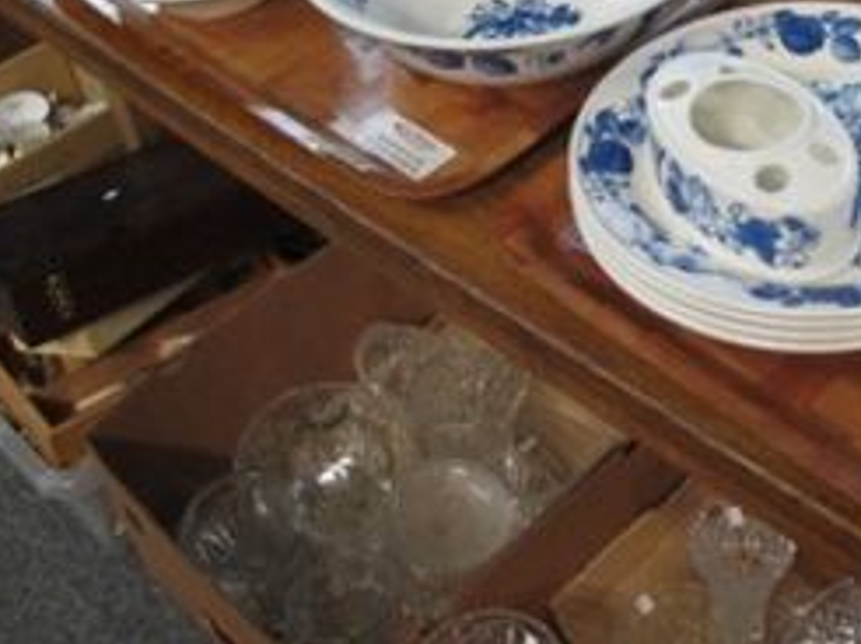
The wooden serving tray at (344, 82) lies at roughly 1.34 m from the camera.
Measured from the camera, the spot at (519, 484) is 1.68 m away.
Of the two, the spot at (323, 502) and the spot at (12, 491), the one nearest the camera is the spot at (323, 502).
Along the camera's viewing axis, the cardboard box at (323, 351) is 1.75 m out.
By my estimate, the spot at (638, 596) is 1.56 m from the camera.
The segment joining the wooden serving tray at (344, 82) and the cardboard box at (323, 351) has a length of 0.48 m.
